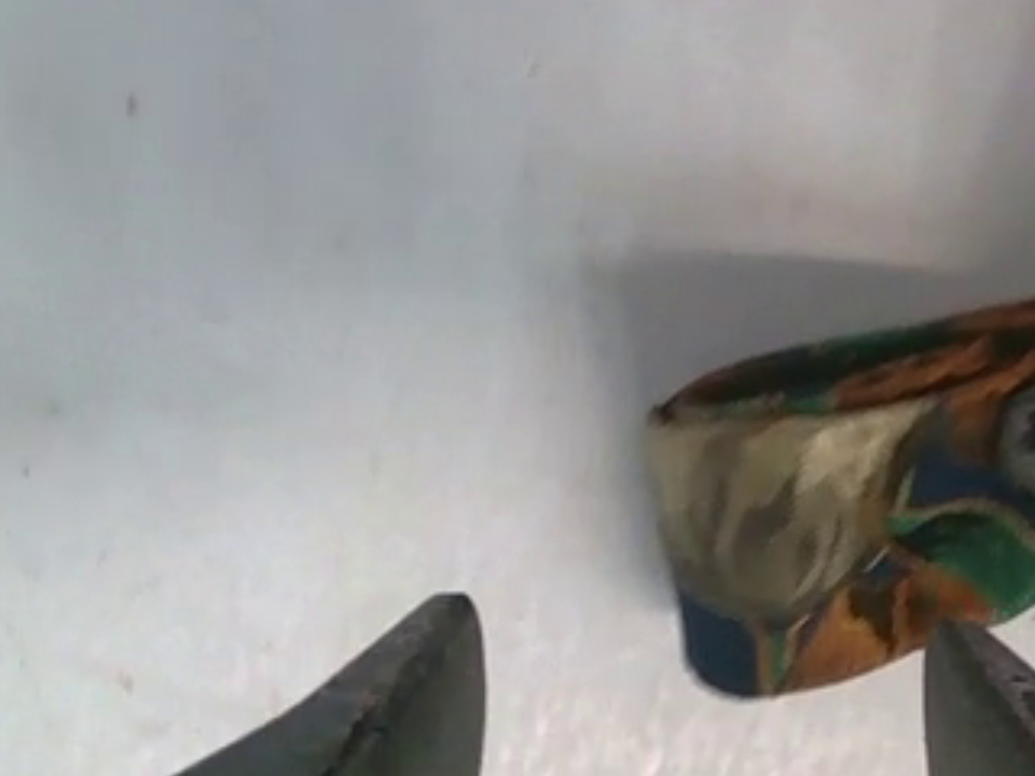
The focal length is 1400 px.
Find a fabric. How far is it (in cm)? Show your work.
Pixel: (852, 528)
Opposite edges: (947, 317), (1011, 614)
Apparent size = sqrt((1011 - 947)^2 + (614 - 317)^2) = 304 px
True size ≈ 4.5 cm
Depth = focal length * true size / apparent size = 1400 * 4.5 / 304 = 20.7 cm
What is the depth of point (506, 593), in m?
0.197
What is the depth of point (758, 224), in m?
0.198
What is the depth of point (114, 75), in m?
0.161
